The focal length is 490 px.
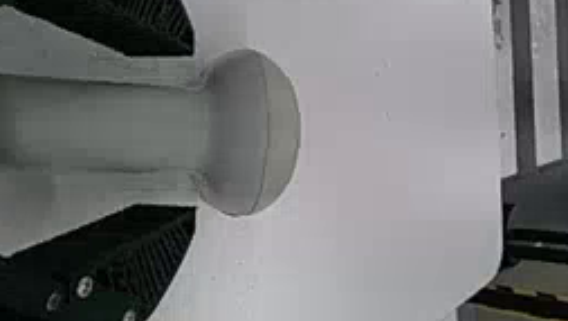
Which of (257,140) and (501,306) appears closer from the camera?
(257,140)

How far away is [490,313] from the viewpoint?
7.141 ft

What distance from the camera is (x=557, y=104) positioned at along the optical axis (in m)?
3.07

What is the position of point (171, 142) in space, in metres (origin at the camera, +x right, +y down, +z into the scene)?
(-0.040, -0.007, 0.184)

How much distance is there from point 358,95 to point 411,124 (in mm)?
73

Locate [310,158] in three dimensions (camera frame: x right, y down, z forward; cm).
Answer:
(1.7, -0.2, 30.2)

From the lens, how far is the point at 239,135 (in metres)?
0.18

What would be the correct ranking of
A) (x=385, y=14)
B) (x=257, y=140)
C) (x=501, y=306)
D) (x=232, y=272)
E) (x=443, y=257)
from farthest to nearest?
1. (x=501, y=306)
2. (x=443, y=257)
3. (x=385, y=14)
4. (x=232, y=272)
5. (x=257, y=140)

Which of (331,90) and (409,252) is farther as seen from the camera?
(409,252)

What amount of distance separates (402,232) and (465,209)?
0.362ft

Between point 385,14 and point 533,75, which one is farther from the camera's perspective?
point 533,75

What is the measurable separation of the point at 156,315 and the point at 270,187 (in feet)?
0.30

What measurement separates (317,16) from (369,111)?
0.08 meters

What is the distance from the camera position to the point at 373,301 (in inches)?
13.74

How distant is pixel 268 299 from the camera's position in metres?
0.28

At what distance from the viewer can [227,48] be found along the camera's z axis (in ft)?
0.84

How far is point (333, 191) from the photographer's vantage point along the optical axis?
317mm

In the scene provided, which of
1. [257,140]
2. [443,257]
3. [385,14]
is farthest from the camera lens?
[443,257]

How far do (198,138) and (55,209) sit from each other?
0.06 m

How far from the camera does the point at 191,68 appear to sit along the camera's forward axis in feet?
0.79

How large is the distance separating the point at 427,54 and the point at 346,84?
4.54 inches

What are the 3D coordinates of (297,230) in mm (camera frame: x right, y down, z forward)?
(9, 41, 295)

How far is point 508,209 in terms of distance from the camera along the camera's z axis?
2426 mm
